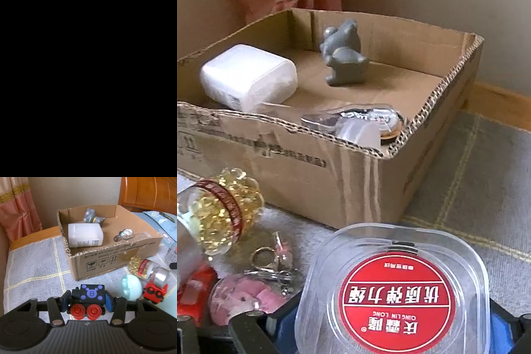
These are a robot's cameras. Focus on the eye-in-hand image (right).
farther from lens, the white container at (x=248, y=75) or the red round label at (x=397, y=308) - the white container
the grey figurine at (x=342, y=55) distance from viewpoint - 31 cm
estimated depth of the open cardboard box at (x=298, y=163) - 19 cm
